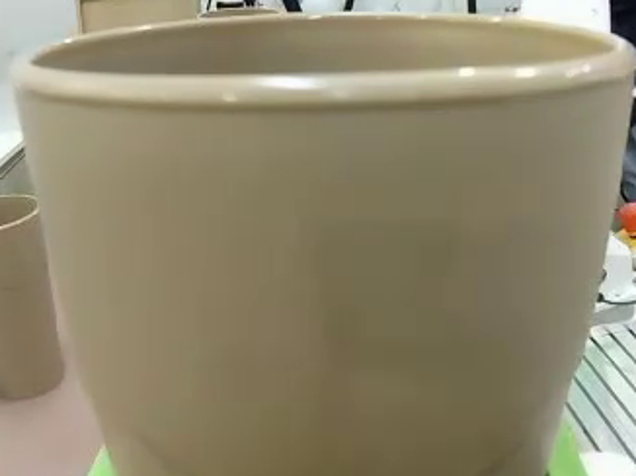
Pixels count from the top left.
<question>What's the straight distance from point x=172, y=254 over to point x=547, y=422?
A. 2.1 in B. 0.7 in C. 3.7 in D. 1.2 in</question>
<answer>A</answer>
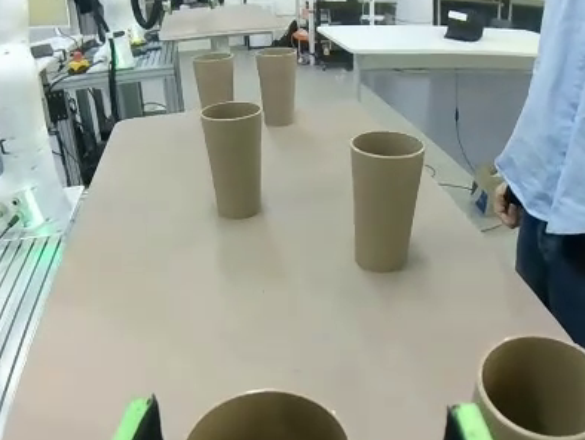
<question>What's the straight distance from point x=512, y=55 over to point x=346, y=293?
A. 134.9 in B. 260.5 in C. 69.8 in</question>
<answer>C</answer>
